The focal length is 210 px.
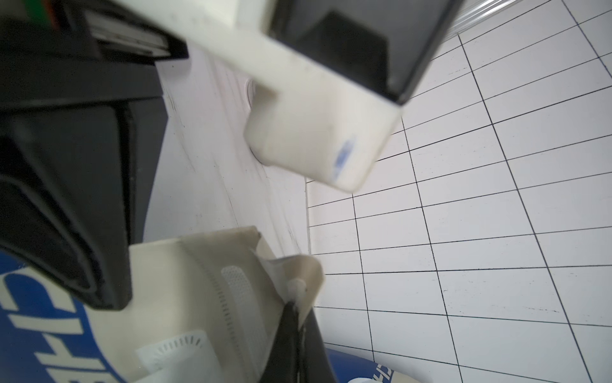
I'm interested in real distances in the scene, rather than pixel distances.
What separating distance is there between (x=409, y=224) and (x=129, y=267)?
21.18 inches

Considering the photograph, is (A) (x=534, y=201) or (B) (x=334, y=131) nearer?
(B) (x=334, y=131)

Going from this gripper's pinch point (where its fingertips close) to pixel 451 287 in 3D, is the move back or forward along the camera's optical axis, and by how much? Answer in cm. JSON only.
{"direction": "forward", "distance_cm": 33.9}

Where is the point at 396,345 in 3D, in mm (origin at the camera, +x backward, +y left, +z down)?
(-466, -216, 314)

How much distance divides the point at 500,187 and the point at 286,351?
550 millimetres

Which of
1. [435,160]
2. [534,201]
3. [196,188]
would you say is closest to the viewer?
[196,188]

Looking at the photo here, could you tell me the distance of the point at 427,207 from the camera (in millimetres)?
492

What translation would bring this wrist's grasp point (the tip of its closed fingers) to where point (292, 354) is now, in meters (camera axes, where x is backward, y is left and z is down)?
(0.030, 0.002, -0.004)

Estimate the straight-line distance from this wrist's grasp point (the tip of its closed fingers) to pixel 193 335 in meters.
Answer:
0.05

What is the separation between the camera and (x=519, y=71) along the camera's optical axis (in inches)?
17.86

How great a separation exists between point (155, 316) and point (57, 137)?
0.269 ft

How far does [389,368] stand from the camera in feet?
1.52

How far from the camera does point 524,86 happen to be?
17.41 inches

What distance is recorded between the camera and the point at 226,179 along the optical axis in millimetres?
426

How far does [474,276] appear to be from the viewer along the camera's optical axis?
1.372ft

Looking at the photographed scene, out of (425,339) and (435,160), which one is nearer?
(425,339)

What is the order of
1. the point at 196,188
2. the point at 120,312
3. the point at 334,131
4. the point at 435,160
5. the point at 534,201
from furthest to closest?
1. the point at 435,160
2. the point at 534,201
3. the point at 196,188
4. the point at 120,312
5. the point at 334,131

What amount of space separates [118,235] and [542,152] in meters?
0.63

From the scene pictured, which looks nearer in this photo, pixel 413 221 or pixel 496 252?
pixel 496 252

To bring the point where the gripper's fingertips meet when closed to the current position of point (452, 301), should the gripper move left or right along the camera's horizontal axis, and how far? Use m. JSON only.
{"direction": "right", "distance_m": 0.312}

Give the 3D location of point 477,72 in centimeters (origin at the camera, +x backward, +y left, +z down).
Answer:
(-49.8, -42.3, -25.9)

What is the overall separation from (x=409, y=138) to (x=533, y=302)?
0.38 meters

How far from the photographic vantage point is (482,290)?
1.334 feet

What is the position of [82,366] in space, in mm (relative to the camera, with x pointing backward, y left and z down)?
(-104, 105, 80)

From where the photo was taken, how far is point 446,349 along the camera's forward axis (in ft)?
1.37

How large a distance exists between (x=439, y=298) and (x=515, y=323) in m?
0.11

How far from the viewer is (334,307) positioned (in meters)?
0.56
